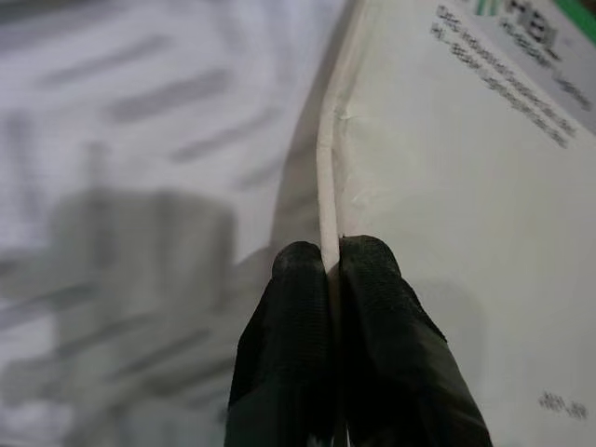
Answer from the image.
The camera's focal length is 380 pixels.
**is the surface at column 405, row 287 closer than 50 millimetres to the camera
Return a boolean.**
False

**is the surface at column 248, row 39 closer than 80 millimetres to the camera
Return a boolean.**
False

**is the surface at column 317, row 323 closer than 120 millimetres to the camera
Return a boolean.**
True

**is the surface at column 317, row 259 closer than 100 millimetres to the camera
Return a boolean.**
True

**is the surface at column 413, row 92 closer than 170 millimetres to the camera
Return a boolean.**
True

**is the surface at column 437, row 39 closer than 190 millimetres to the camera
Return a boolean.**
True

